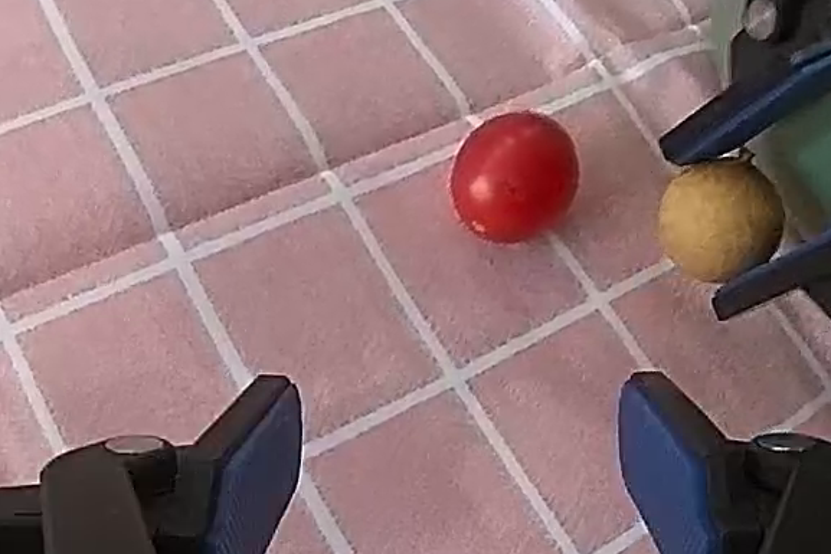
Question: Which side of the small round tan fruit at column 720, row 219 is the small round red tomato at column 514, row 173 on, left or right?
Answer: left

Question: If the image were flipped horizontally, which would be further left, the small round red tomato at column 514, row 173 or the small round tan fruit at column 720, row 219?
Answer: the small round tan fruit

